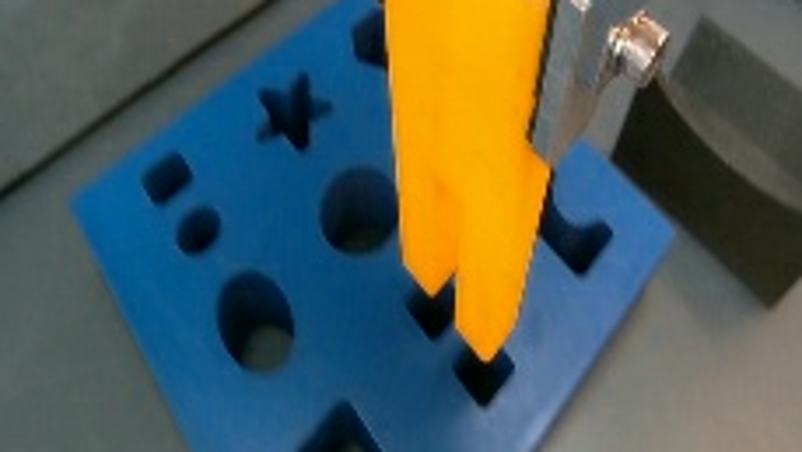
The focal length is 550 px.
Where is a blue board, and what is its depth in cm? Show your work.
Pixel: (253, 233)
Edge pixels: (126, 160), (533, 445)
Apparent size = sqrt((533 - 126)^2 + (445 - 160)^2) = 497 px
Physical size: about 23.4 cm
Depth = focal length * physical size / apparent size = 550 * 23.4 / 497 = 25.9 cm
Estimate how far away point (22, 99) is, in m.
0.333
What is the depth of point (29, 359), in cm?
29.0
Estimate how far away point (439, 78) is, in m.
0.153
